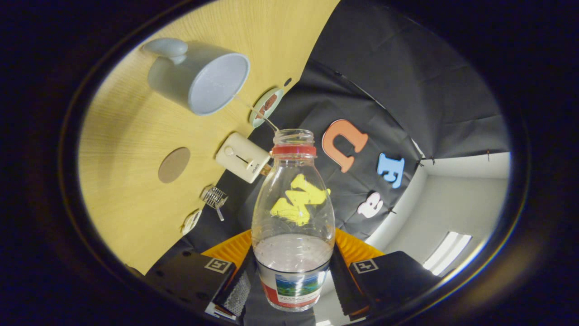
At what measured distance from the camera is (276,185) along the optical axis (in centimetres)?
9.1

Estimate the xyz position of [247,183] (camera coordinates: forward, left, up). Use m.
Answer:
(0.814, 0.266, -0.095)

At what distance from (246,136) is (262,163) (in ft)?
0.955

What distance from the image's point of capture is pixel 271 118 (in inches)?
30.16

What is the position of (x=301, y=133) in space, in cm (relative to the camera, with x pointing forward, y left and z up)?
(9.3, -0.5, 2.6)

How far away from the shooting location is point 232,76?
3.69 inches

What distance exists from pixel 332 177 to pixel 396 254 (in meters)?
0.902

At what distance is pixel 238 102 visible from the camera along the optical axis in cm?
33.5

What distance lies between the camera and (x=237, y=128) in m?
0.482

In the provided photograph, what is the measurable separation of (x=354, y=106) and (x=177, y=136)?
97.8 cm

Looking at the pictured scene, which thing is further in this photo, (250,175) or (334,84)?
(334,84)

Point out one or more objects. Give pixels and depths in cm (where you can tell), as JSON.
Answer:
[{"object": "uncapped bottle", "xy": [293, 217], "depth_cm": 8.4}, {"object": "tabletop", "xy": [126, 136]}, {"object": "cup", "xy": [199, 74]}]

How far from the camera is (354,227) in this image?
1.117 metres

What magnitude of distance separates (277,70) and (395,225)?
2.029 metres

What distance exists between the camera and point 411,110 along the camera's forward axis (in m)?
0.685

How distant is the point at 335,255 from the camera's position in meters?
0.084

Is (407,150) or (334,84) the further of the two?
(407,150)

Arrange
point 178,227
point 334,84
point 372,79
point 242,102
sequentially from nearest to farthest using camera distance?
point 242,102 < point 178,227 < point 372,79 < point 334,84
